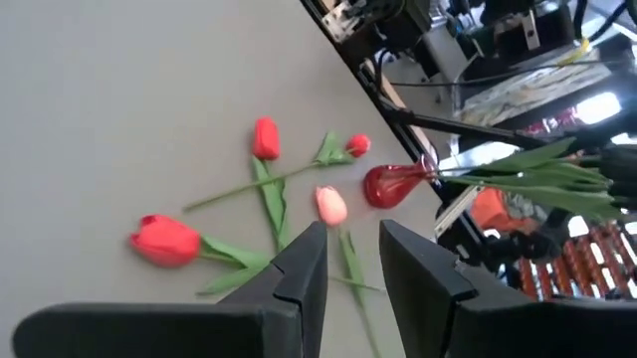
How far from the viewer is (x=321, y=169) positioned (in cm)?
43.0

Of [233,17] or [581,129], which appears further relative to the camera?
[581,129]

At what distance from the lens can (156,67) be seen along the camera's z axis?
0.981 ft

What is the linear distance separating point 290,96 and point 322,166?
0.105 m

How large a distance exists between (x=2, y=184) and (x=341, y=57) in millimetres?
526

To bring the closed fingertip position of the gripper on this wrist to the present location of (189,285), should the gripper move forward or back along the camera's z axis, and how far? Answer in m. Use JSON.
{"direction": "forward", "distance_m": 0.139}

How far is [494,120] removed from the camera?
3.786 meters

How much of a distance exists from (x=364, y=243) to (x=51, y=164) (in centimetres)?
34.6

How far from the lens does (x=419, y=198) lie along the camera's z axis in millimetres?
631

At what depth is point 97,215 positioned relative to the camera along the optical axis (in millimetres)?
220

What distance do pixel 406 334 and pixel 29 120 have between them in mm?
263

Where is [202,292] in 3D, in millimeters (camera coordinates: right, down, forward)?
(-94, 88, 254)

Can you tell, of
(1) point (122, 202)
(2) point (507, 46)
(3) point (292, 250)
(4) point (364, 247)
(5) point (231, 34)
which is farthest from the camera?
(4) point (364, 247)

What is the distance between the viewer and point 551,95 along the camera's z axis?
334.6cm

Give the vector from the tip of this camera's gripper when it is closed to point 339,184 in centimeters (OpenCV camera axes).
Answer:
(1.6, -1.6, 34.0)

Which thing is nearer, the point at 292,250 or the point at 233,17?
the point at 292,250

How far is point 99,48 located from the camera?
26.5cm

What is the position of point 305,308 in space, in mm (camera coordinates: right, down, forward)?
(-3, 26, 66)

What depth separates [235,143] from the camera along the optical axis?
0.336 m

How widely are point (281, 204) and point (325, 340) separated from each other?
14.8cm

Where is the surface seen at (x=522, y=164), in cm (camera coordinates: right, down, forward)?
(21.5, -1.9, 34.3)

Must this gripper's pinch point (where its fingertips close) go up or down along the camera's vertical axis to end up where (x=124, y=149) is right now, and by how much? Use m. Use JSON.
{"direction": "up", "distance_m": 0.044}

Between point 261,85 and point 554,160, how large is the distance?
339 millimetres

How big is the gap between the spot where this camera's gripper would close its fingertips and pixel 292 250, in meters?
0.035

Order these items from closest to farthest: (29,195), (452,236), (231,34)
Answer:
1. (29,195)
2. (231,34)
3. (452,236)

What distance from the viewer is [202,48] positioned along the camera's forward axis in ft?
1.149
